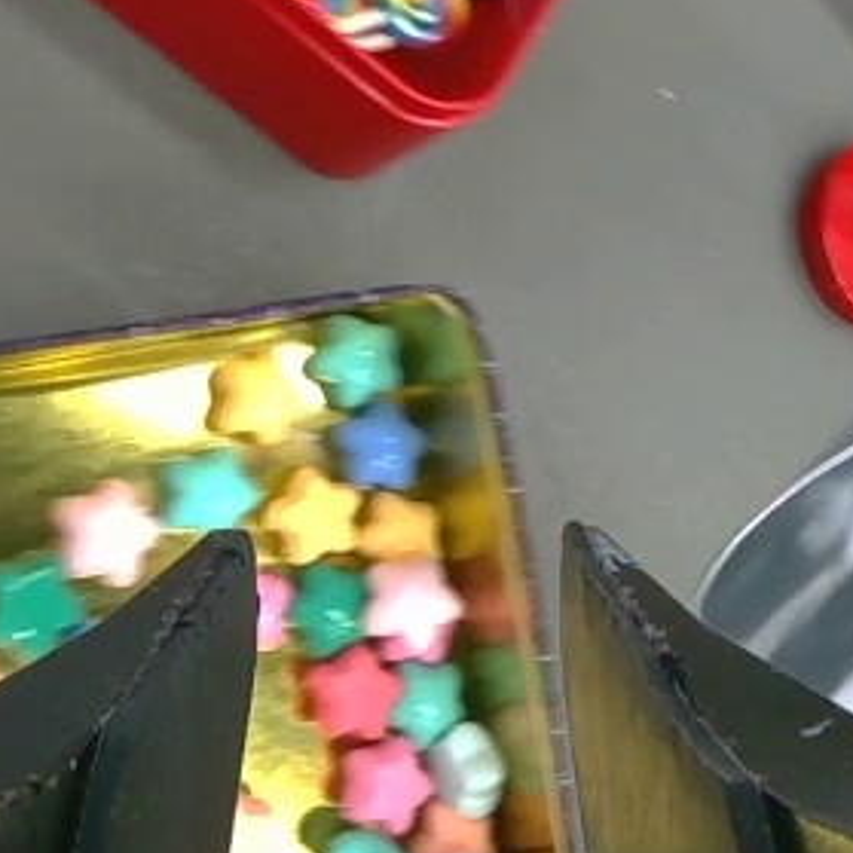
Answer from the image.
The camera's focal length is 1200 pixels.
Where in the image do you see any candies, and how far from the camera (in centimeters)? <386, 686>, 29.8 cm
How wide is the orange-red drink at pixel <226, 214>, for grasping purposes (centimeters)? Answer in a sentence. No orange-red drink in view, so I can't say.
